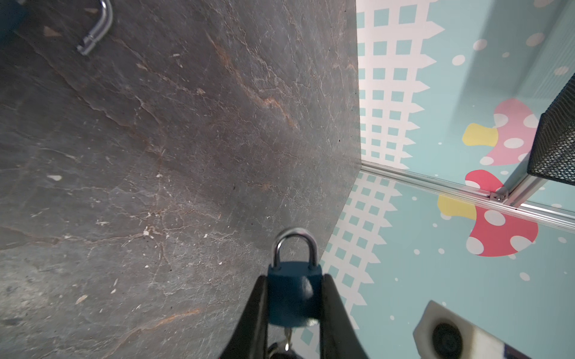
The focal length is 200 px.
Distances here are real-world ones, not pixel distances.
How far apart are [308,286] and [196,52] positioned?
188mm

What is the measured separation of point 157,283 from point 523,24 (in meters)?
0.639

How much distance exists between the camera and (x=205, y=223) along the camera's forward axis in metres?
0.225

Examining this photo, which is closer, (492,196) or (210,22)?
(210,22)

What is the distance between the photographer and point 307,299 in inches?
3.24

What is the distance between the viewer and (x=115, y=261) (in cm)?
16.0

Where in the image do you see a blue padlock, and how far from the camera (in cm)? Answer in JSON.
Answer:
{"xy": [292, 292], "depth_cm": 8.1}

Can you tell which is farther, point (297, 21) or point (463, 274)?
point (463, 274)

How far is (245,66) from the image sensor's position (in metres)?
0.217

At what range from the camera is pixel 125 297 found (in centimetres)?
17.4

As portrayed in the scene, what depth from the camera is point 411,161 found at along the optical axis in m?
0.686

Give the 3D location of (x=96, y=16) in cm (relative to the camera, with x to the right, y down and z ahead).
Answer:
(-11.7, -8.8, 12.0)

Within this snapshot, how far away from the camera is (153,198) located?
0.172 m

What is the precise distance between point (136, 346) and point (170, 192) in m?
0.145

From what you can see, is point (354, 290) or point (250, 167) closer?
point (250, 167)

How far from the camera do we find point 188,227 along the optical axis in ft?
0.682

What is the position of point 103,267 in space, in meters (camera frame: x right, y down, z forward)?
(-0.145, 0.068, 0.154)

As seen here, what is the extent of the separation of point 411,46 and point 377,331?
2.168ft

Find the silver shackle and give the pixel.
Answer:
[293,246]
